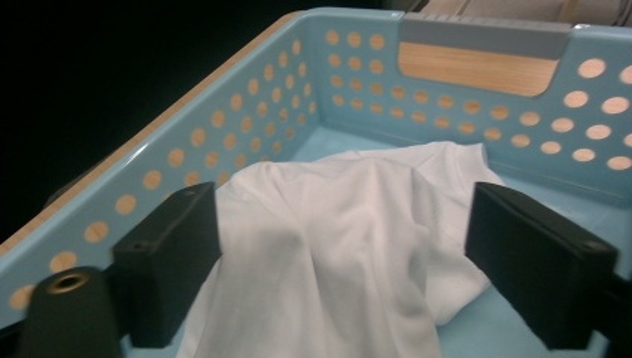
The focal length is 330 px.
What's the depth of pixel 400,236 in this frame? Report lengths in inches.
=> Pixel 400,236 sits about 5.0 inches away.
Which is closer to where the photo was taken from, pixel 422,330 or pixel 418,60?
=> Pixel 422,330 sits closer.
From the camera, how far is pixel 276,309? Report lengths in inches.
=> Roughly 4.9 inches from the viewpoint.
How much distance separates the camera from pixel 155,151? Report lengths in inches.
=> Estimated at 5.6 inches.
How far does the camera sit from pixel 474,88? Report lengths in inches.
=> I'd estimate 7.1 inches.
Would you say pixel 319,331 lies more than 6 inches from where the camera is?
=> no
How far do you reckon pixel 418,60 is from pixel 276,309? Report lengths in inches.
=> roughly 6.0 inches
